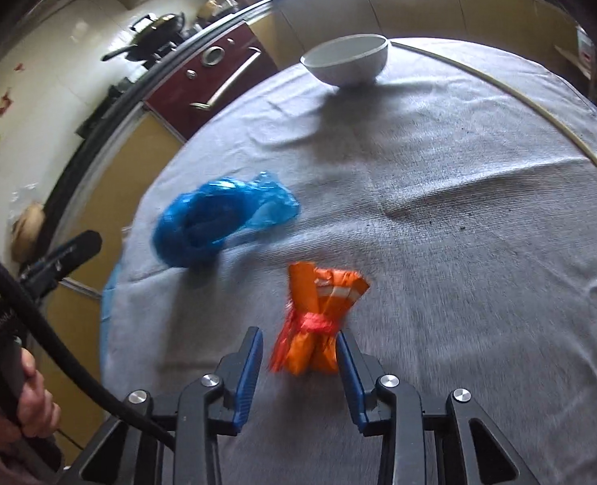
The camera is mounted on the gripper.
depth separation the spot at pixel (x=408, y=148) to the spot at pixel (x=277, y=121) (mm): 114
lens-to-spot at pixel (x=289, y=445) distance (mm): 125
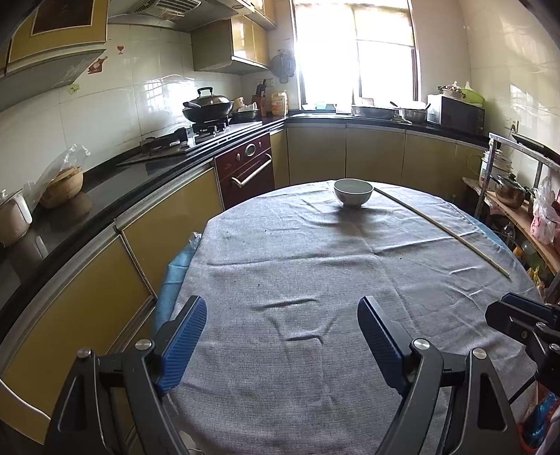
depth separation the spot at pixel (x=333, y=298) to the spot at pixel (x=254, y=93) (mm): 1559
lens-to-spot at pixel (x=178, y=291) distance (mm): 382
